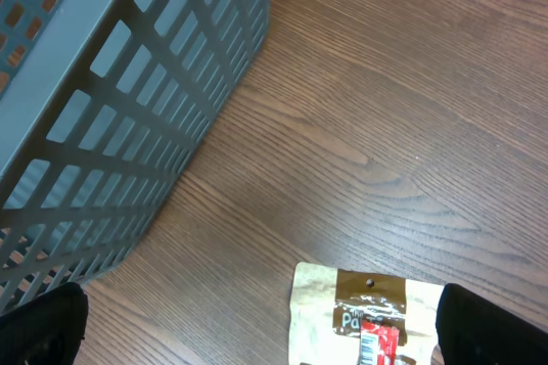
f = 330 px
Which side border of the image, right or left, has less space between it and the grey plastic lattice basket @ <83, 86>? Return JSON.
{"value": "left"}
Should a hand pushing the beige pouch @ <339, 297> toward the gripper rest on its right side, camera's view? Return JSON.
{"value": "yes"}
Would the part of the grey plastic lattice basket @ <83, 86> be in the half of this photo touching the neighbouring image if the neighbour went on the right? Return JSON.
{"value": "no"}
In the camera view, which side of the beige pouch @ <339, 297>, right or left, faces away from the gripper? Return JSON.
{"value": "right"}
